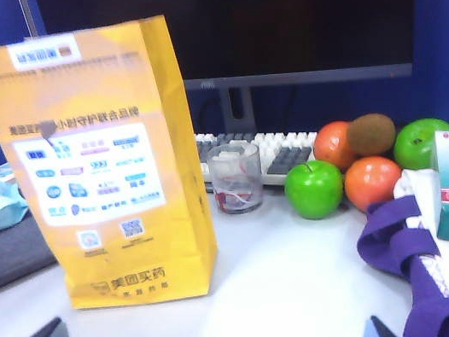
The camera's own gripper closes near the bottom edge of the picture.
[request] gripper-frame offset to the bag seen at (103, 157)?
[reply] Left: 128 millimeters / down: 88 millimeters / forward: 236 millimeters.
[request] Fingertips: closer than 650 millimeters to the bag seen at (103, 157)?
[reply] Yes.
